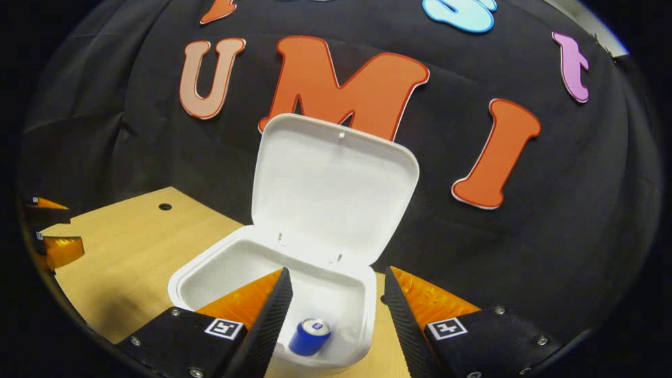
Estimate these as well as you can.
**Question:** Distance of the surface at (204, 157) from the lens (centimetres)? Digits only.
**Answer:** 64.1

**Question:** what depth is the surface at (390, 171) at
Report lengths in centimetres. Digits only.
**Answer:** 23.5

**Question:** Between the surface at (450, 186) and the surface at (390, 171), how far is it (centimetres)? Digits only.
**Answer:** 31.0

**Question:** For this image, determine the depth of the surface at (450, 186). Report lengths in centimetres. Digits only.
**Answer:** 46.4

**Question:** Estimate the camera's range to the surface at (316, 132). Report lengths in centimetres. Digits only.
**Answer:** 23.6

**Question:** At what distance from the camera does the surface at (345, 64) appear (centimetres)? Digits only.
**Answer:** 40.0

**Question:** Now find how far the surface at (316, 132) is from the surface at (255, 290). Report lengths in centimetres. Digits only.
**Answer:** 18.9

